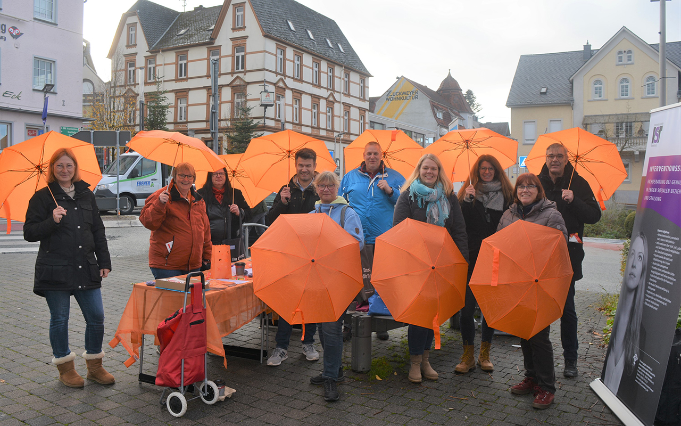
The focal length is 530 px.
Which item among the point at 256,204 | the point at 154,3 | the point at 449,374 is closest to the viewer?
the point at 449,374

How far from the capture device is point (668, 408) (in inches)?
149

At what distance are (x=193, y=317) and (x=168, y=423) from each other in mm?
790

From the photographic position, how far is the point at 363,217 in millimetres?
5801

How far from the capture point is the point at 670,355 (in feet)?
12.3

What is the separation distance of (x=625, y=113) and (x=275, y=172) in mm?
50037

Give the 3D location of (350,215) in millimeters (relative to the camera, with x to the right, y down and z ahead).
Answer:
(89, 22, 4777)

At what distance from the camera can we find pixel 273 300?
13.7ft

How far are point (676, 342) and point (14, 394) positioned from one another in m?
5.22

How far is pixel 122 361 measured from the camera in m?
5.31

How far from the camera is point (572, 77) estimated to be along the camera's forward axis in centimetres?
5034

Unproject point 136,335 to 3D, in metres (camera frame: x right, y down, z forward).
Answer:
(-1.76, 1.06, 4.57)

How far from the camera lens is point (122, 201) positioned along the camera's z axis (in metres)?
21.5

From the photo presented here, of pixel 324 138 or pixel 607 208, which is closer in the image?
pixel 607 208

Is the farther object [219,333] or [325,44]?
[325,44]

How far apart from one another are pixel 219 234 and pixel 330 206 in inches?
79.2

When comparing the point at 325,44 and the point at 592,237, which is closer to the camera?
the point at 592,237

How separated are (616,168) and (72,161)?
5408 millimetres

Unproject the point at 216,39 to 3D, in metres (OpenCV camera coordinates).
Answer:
(-9.86, -13.79, 41.94)

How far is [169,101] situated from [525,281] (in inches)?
1723

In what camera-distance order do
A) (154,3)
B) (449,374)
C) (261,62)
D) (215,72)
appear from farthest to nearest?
1. (154,3)
2. (261,62)
3. (215,72)
4. (449,374)

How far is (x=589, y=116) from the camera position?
49594 mm

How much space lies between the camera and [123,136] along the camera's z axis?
57.9 ft
